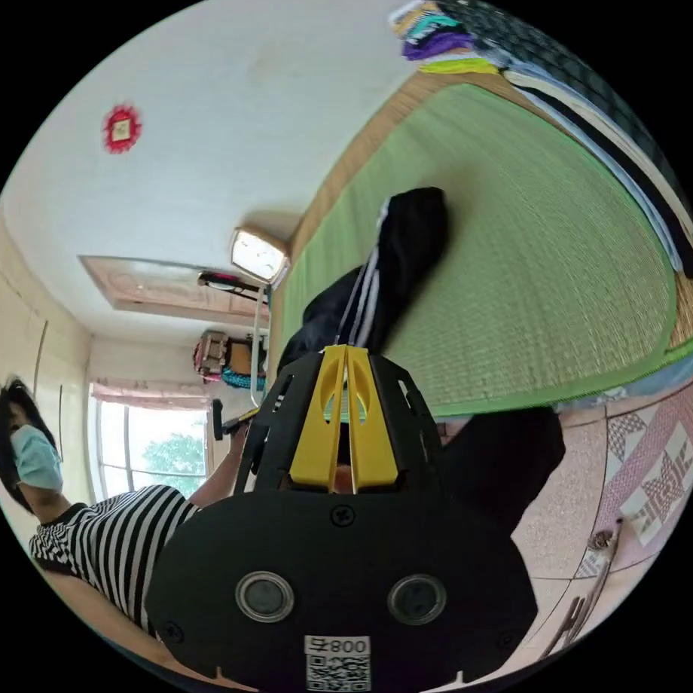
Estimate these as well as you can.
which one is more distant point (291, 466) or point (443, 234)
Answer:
point (443, 234)
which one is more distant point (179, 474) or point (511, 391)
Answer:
point (179, 474)
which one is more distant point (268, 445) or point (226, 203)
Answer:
point (226, 203)
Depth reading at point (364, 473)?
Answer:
around 5.9 cm
